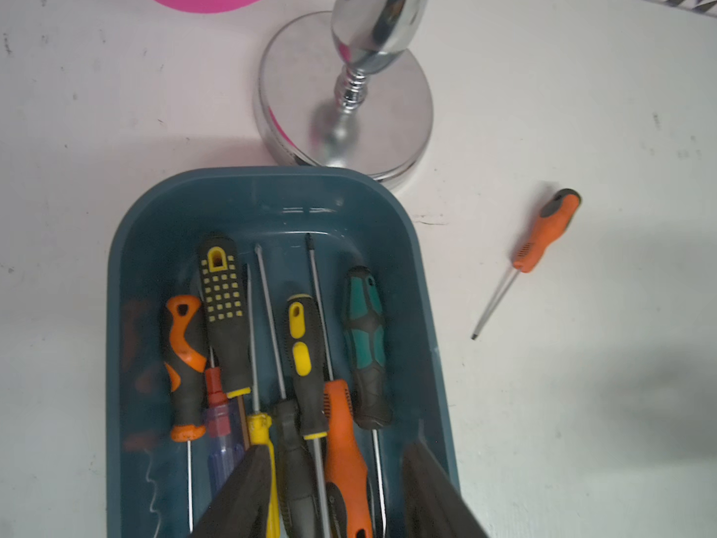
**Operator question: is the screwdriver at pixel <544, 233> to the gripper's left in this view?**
no

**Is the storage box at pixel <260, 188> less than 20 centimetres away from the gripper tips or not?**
yes

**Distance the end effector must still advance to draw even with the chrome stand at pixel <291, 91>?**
Roughly 22.2 centimetres ahead of the tips.

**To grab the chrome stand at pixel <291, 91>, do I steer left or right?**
Left, I think.

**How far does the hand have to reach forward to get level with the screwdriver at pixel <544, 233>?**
Approximately 20.2 centimetres.

